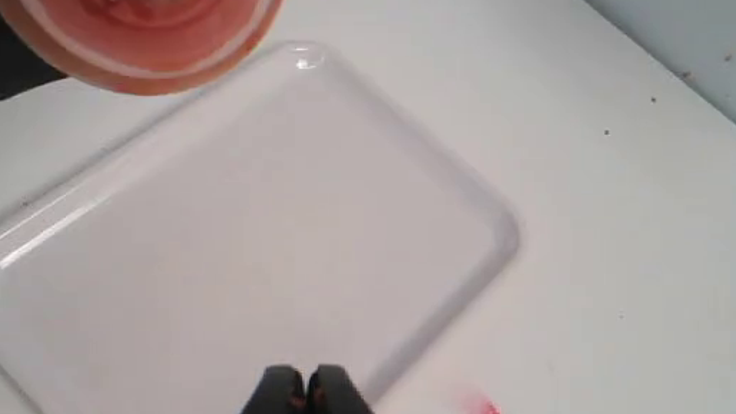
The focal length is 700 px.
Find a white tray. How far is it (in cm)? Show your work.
Position in the image: (284, 221)
Opposite edges: (40, 408), (437, 149)
Apparent span = √((437 - 40)² + (408 - 149)²) = 474 px
Actual span ≈ 26.7 cm
Depth = focal length · actual span / apparent span = 700 · 26.7 / 474 = 39.4 cm
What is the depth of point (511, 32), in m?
0.491
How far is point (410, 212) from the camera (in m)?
0.410
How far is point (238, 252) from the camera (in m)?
0.380
